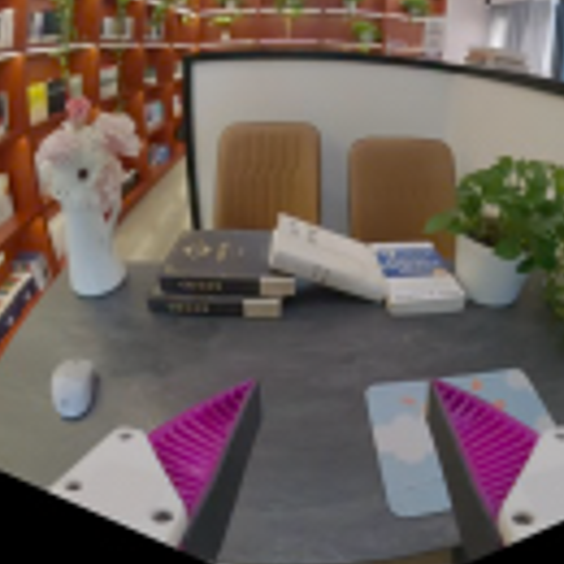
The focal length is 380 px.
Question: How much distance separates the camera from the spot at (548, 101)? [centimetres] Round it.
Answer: 72 cm.

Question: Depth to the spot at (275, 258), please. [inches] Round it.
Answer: 24 in.

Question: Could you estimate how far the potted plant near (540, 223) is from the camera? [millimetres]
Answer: 461 mm.

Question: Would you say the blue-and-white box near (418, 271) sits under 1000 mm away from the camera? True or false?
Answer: True.

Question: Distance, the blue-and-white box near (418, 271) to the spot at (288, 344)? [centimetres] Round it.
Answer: 29 cm.

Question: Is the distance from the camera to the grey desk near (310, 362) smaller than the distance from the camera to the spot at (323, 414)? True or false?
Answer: False.

